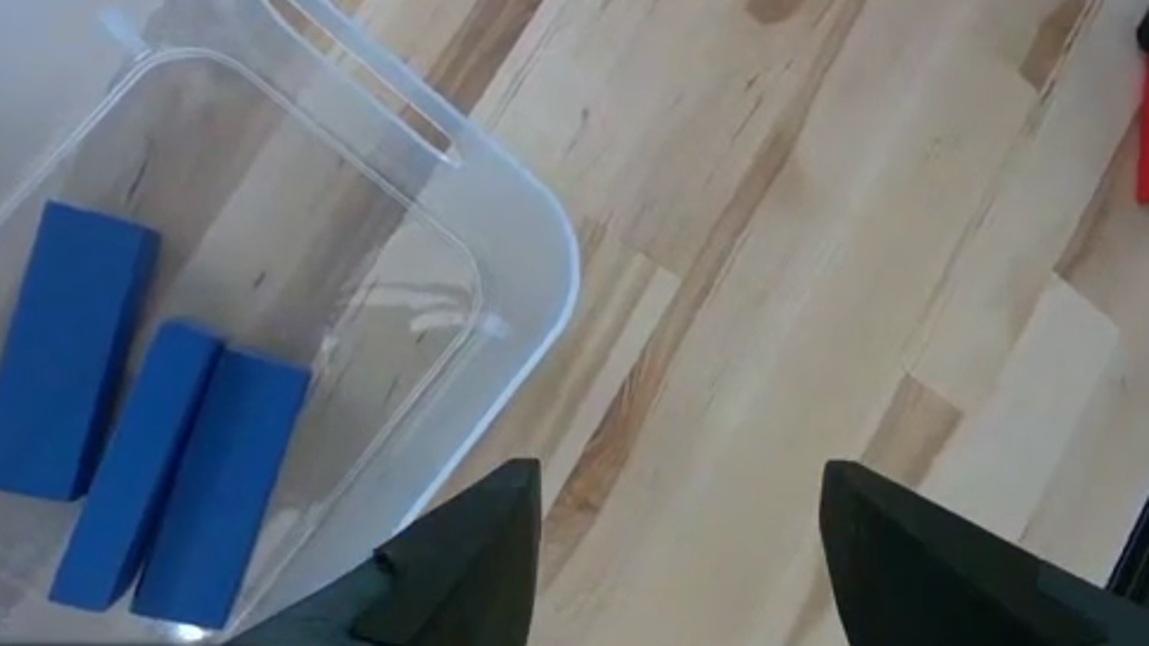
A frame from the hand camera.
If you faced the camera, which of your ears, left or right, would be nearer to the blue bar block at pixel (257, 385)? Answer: right
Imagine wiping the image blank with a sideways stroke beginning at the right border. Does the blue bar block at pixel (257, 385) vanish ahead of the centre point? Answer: no
